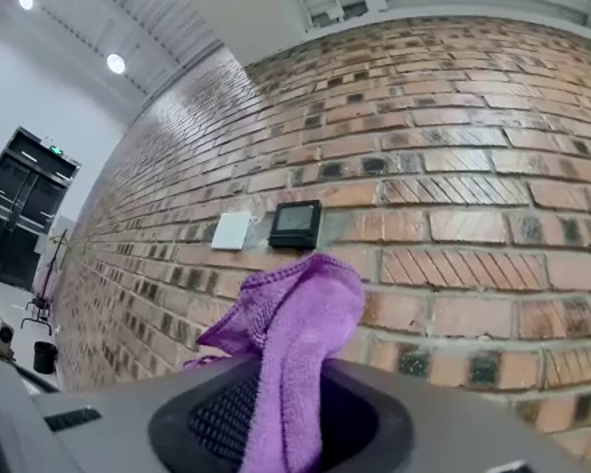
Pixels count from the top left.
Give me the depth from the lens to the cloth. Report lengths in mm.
89 millimeters

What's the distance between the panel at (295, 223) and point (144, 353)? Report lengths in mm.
545 millimeters

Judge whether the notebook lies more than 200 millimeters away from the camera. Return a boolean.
I can't see the notebook here.

